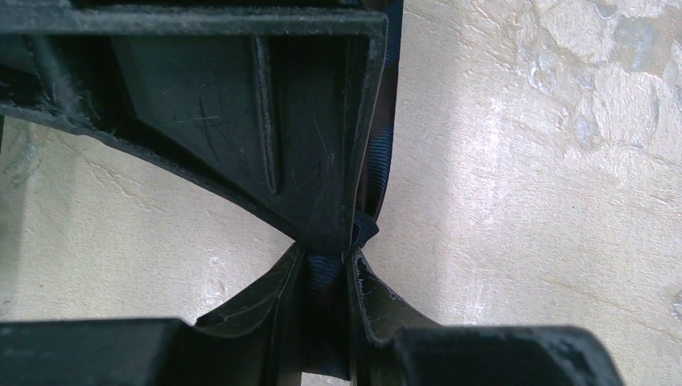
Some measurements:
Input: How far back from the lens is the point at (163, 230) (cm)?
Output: 15.8 cm
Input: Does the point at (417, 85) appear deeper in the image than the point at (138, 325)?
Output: yes
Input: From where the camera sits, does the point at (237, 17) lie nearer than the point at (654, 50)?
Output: yes
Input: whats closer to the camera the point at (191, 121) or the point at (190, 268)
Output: the point at (191, 121)
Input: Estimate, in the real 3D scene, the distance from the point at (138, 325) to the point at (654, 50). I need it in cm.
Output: 21.1 cm
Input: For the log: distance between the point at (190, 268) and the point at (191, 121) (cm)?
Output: 9.5 cm
